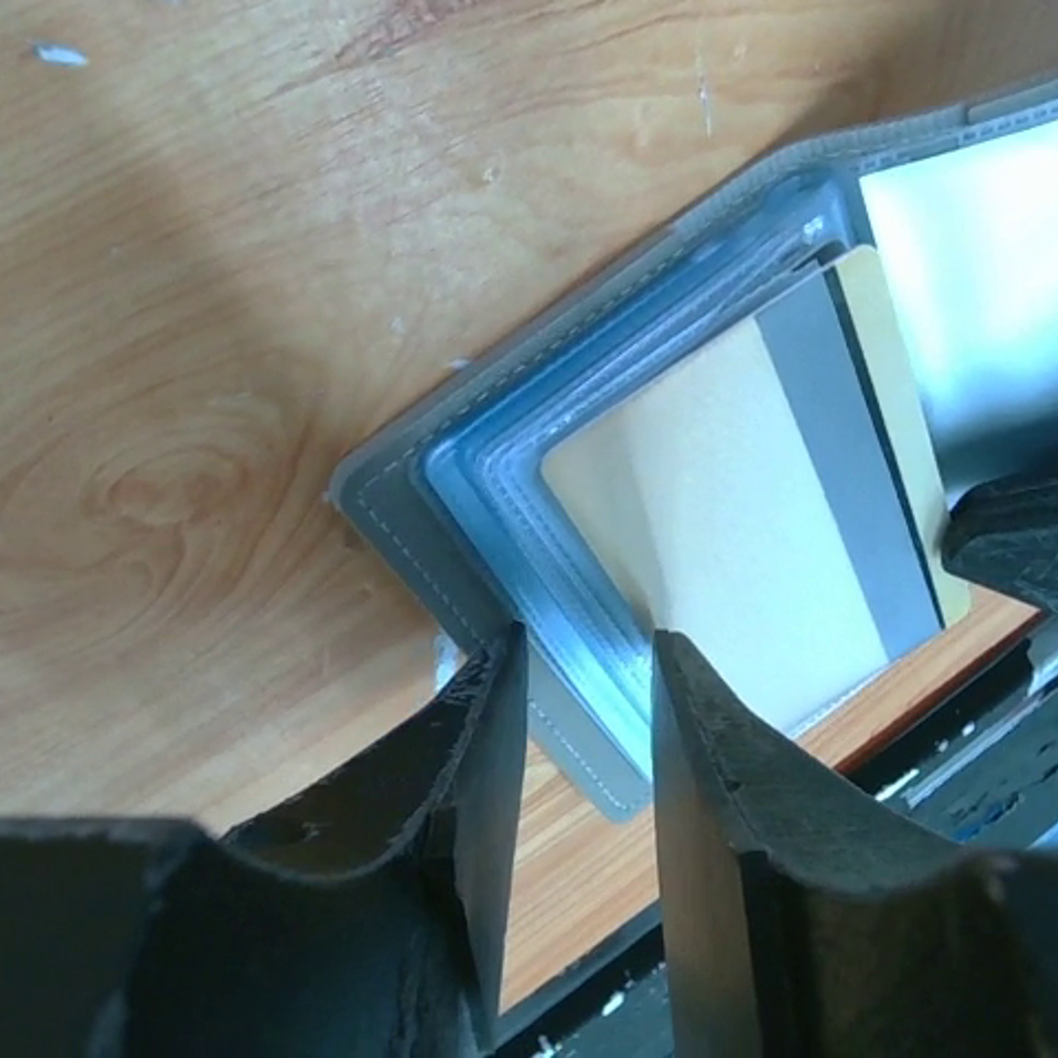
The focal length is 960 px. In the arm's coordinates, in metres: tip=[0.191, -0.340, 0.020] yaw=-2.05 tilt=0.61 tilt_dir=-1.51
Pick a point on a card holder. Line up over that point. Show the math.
Card holder: at (439, 490)
Going straight down, the gripper lands at: (584, 646)
Offset right in the image ≈ -0.020 m
Offset up in the image ≈ 0.031 m
Image right, in the arm's axes = (cos(yaw), sin(yaw)) = (cos(-2.05), sin(-2.05)) = (-0.461, -0.887)
Image up, in the arm's axes = (-sin(yaw), cos(yaw)) = (0.887, -0.461)
Move = offset right * image right + offset up * image up = -0.020 * (-0.461, -0.887) + 0.031 * (0.887, -0.461) = (0.037, 0.003) m
New position = tip + move = (0.191, -0.340) + (0.037, 0.003) = (0.228, -0.337) m
Distance to move = sqrt(0.037^2 + 0.003^2) = 0.037 m
Already lined up (within 0.02 m)? 0.037 >= 0.02, so no
